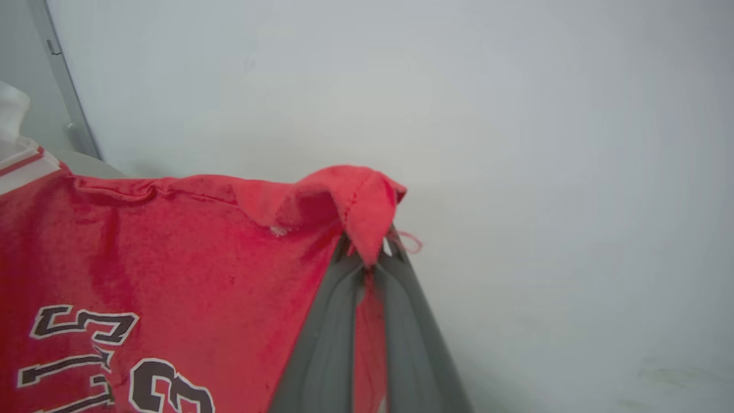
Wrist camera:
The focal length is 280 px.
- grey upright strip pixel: (63, 86)
